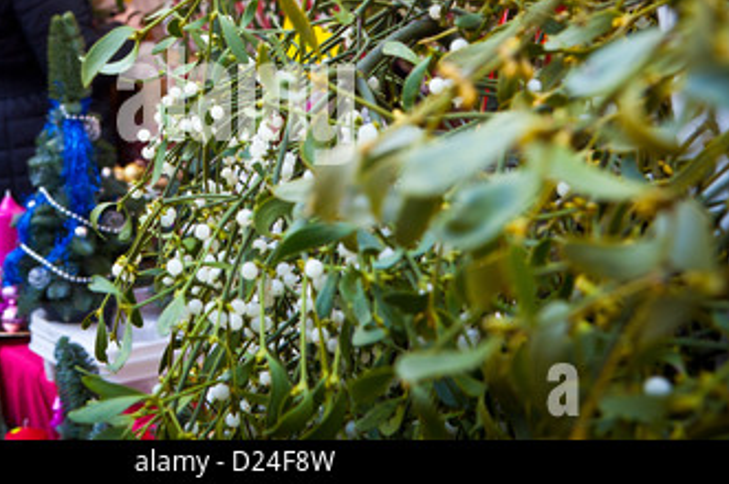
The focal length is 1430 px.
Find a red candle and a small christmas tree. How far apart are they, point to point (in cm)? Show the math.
Red candle: at (5, 227), depth ≈ 340.4 cm
Small christmas tree: at (64, 196), depth ≈ 313.5 cm
Difference across the image ≈ 19.3 cm
Depth difference = 340.4 - 313.5 = 26.9 cm
Straight-line distance = sqrt(difference across the image^2 + depth difference^2) = sqrt(19.3^2 + 26.9^2) = 33.1 cm
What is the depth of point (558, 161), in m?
1.546
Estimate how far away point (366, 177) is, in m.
1.575
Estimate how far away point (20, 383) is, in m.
3.274
